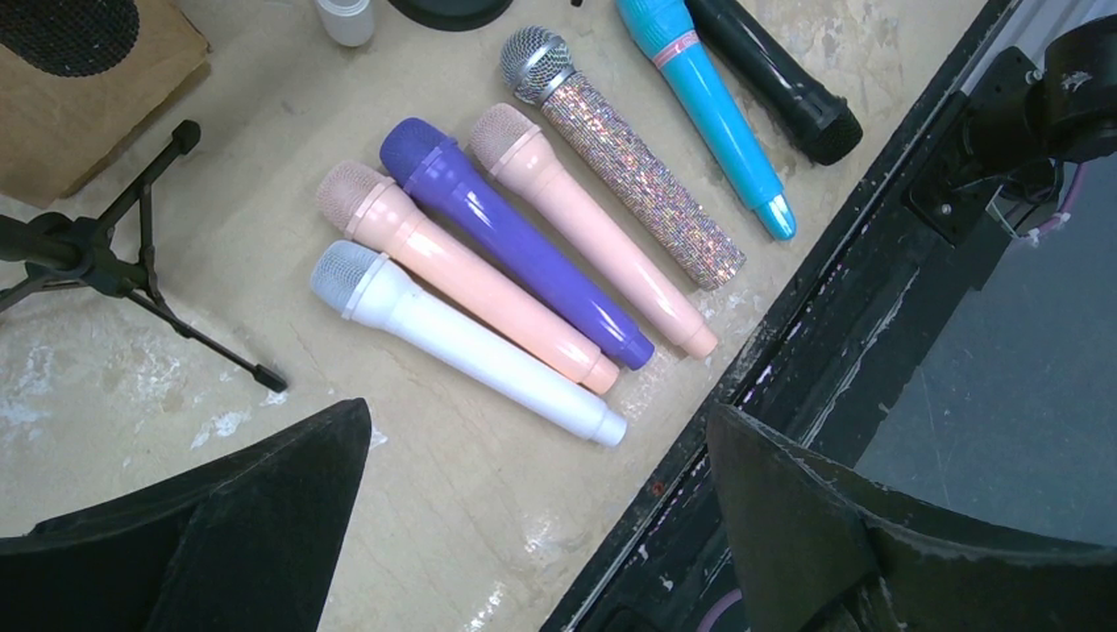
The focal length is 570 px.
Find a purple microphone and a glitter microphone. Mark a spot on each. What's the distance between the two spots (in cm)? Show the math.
Purple microphone: pixel (428, 165), depth ≈ 36.2 cm
Glitter microphone: pixel (544, 79), depth ≈ 38.8 cm
Offset across the image ≈ 9.8 cm
Depth offset = 38.8 - 36.2 = 2.6 cm
Distance = √(offset across the image² + depth offset²) = √(9.8² + 2.6²) = 10.1 cm
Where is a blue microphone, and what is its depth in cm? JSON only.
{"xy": [684, 58], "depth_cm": 42.3}
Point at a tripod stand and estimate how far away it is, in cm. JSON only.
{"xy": [59, 244], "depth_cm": 26.6}
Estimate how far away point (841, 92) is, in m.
0.49
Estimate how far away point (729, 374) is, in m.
0.45
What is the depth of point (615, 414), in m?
0.41
